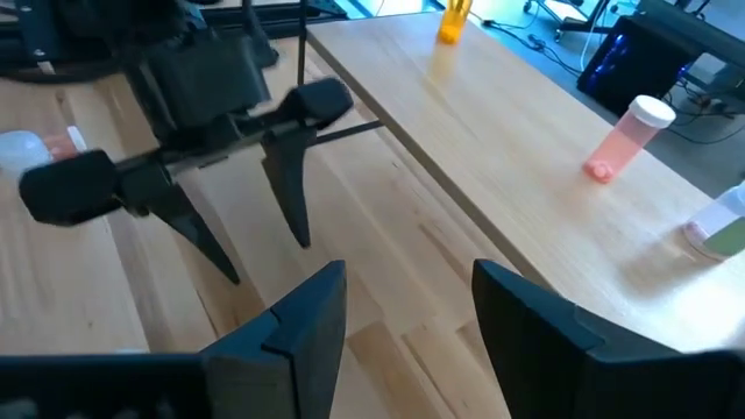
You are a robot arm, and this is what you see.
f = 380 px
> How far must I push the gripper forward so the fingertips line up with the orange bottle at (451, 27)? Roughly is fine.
About 32 cm.
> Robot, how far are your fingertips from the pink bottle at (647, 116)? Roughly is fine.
About 22 cm.
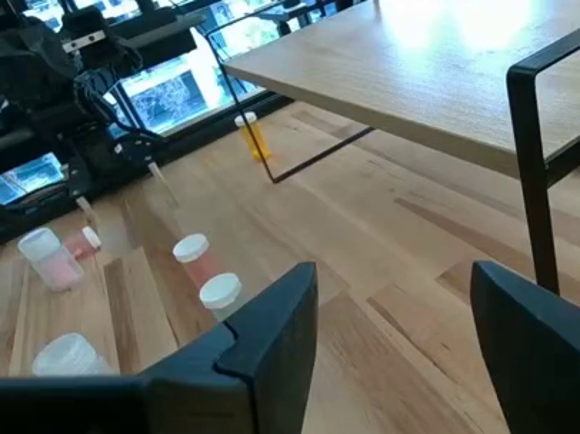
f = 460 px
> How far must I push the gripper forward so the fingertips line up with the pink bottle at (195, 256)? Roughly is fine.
About 21 cm.
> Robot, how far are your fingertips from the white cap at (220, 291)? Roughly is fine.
About 21 cm.
